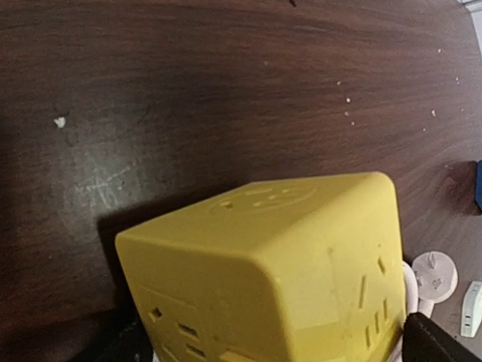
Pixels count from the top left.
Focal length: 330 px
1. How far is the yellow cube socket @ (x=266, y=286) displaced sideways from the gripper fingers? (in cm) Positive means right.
-0.2
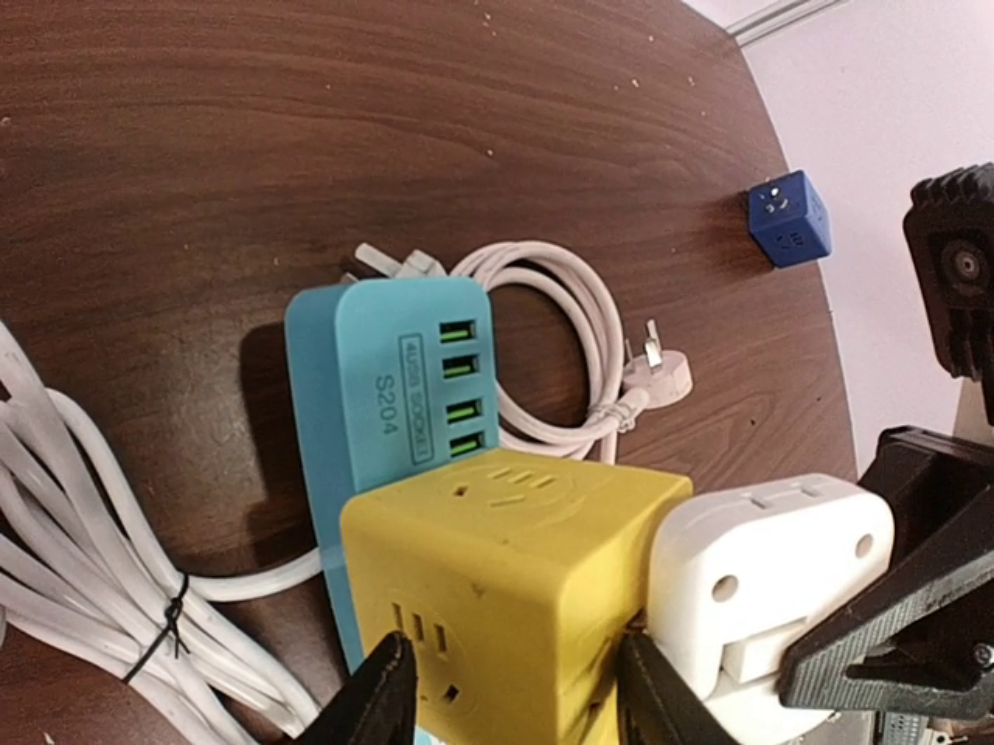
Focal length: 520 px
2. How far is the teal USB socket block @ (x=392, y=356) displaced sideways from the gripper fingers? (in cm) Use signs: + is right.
-3.0
